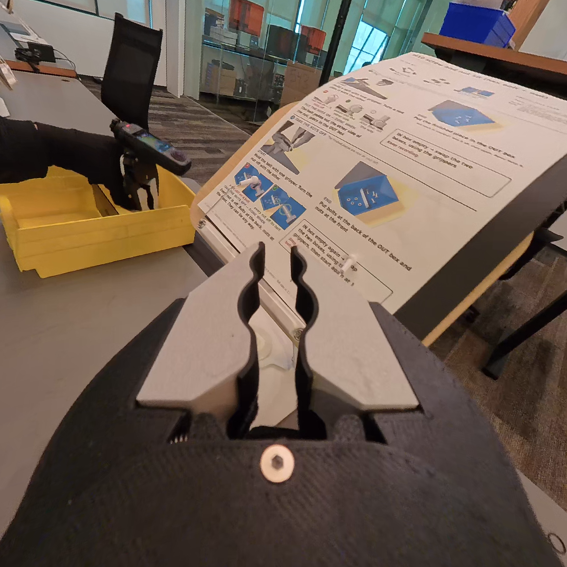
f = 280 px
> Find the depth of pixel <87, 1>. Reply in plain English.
The depth at pixel <87, 1> is 3.427 m.
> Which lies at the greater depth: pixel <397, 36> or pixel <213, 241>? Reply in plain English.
Of pixel <397, 36> and pixel <213, 241>, the more remote from the camera is pixel <397, 36>.
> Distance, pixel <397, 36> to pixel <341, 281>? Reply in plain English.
Pixel <397, 36> and pixel <341, 281> sit about 5.654 m from each other.
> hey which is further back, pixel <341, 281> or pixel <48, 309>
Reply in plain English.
Comparing how far pixel <341, 281> and pixel <48, 309> are from the camera, the farther is pixel <48, 309>.
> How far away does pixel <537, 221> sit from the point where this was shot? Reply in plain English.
Looking through the camera, pixel <537, 221> is about 0.229 m away.
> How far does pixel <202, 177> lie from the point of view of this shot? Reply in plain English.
The depth of pixel <202, 177> is 2.451 m.
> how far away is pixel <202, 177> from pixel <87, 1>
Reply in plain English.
The Euclidean distance from pixel <87, 1> to pixel <202, 177> measures 3.457 m.
